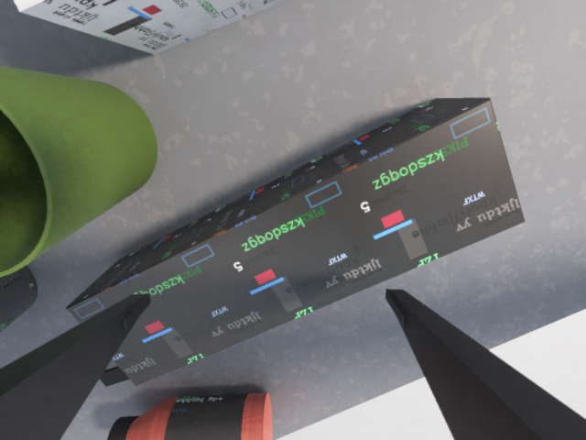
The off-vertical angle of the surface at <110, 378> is 90 deg.
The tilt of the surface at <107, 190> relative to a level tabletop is 88 deg.
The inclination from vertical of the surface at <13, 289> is 2 deg.
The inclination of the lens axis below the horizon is 69 deg.
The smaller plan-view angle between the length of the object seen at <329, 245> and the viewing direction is 62 deg.
